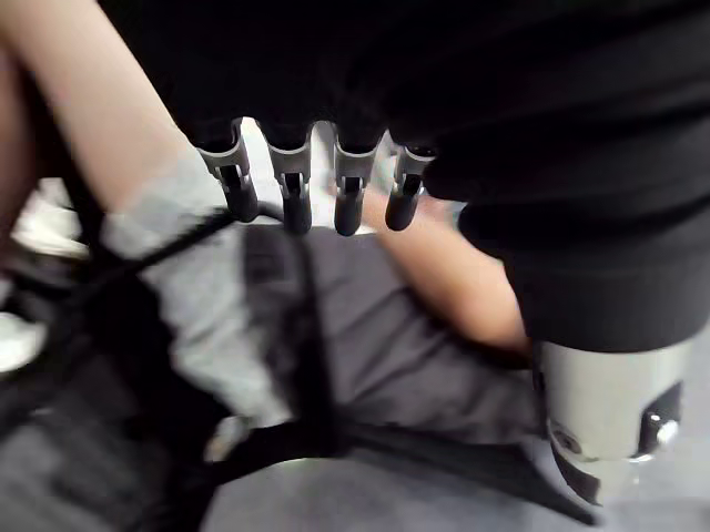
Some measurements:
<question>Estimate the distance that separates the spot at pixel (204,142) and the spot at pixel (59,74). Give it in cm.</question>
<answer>About 27.6 cm apart.</answer>
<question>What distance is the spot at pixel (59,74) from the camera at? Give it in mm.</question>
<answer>Roughly 261 mm from the viewpoint.</answer>
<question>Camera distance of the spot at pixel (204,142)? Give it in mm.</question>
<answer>It's roughly 103 mm from the lens.</answer>
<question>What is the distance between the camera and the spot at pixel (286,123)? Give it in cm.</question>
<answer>Depth: 8.2 cm.</answer>
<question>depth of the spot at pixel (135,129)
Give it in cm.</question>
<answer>Close to 27.0 cm.</answer>
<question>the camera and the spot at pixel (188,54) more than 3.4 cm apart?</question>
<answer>yes</answer>
